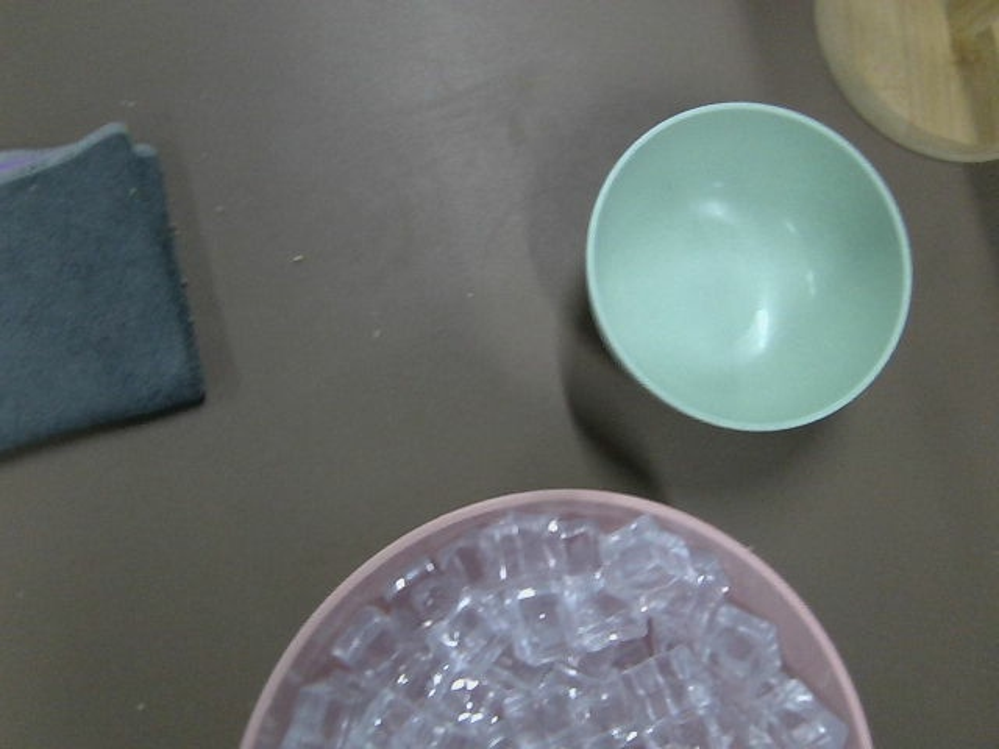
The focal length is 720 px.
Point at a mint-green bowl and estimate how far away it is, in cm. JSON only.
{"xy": [751, 266], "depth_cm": 34.5}
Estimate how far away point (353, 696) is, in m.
0.251
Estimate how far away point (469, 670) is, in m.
0.262
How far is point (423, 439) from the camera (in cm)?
32.6
